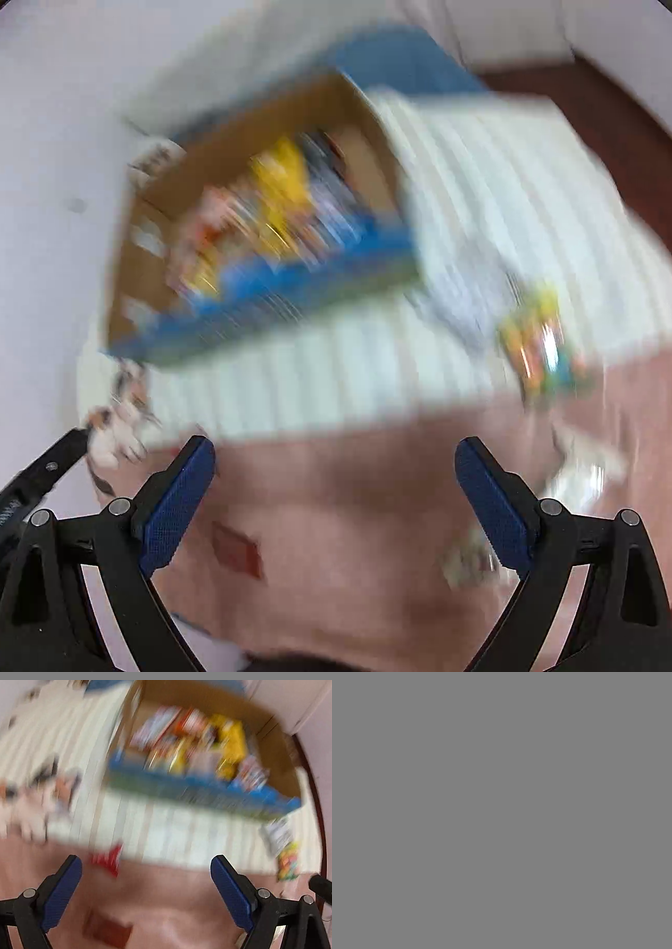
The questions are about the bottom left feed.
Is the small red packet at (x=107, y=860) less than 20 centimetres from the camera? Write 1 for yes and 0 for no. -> 0
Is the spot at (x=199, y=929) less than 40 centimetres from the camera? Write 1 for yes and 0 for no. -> 1
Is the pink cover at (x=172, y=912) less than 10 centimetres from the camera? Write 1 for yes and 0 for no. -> 0
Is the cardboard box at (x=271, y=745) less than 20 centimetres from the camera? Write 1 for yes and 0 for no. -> 0
